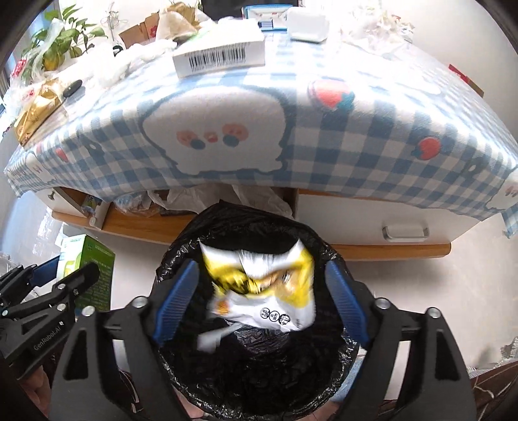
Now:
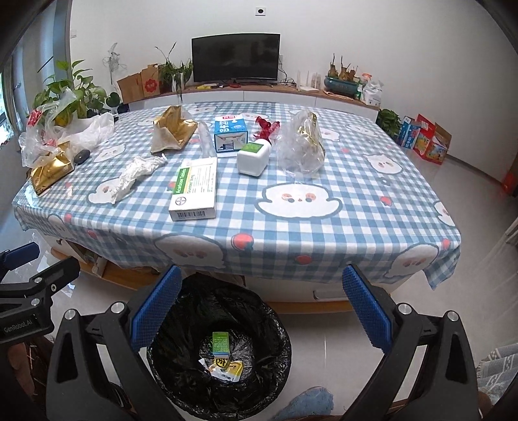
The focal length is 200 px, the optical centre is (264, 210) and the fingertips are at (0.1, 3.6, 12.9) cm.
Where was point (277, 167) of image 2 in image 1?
[342, 41]
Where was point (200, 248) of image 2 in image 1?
[234, 115]
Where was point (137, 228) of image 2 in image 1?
[114, 107]
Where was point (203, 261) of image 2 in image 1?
[236, 156]
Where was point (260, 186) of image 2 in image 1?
[327, 50]
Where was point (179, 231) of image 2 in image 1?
[191, 85]
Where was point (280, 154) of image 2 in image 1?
[343, 31]
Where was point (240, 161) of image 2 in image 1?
[292, 18]
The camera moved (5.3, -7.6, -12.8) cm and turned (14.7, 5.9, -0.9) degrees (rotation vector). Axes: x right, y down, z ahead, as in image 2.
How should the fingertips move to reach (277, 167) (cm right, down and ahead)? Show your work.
In image 1: (342, 41)
Lens distortion: too large to triangulate
Estimated depth: about 34.6 cm
Right of the camera: about 2.3 cm
Down from the camera: about -7.6 cm
Offset = (right, down, depth) - fingertips = (2.3, -7.6, 34.6) - (0.1, 3.6, 12.9) = (2.2, -11.2, 21.7) cm
Between the fingers? no
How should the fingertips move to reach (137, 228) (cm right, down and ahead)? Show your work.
In image 1: (114, 107)
Lens distortion: too large to triangulate
Estimated depth: about 23.6 cm
Right of the camera: about -17.6 cm
Down from the camera: about 2.4 cm
Offset = (right, down, depth) - fingertips = (-17.6, 2.4, 23.6) - (0.1, 3.6, 12.9) = (-17.7, -1.2, 10.7) cm
Between the fingers? no
